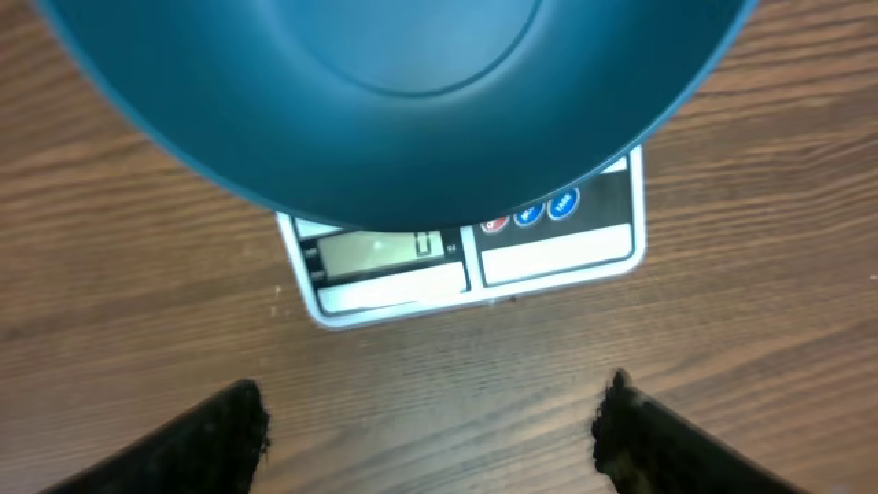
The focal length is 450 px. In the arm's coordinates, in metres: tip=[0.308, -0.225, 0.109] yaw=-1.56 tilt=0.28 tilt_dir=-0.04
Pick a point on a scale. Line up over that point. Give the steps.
Scale: at (376, 276)
Going straight down, the gripper lands at: (434, 283)
Offset right in the image ≈ -0.026 m
Offset up in the image ≈ 0.003 m
Image right, in the arm's axes = (cos(yaw), sin(yaw)) = (cos(-1.56), sin(-1.56)) = (0.011, -1.000)
Image up, in the arm's axes = (-sin(yaw), cos(yaw)) = (1.000, 0.011)
Move = offset right * image right + offset up * image up = -0.026 * (0.011, -1.000) + 0.003 * (1.000, 0.011) = (0.003, 0.026) m
Goal = tip + move = (0.308, -0.225) + (0.003, 0.026) = (0.311, -0.199) m
Distance to move = sqrt(0.003^2 + 0.026^2) = 0.026 m
Lined up before the move (within 0.02 m)? 0.026 >= 0.02, so no
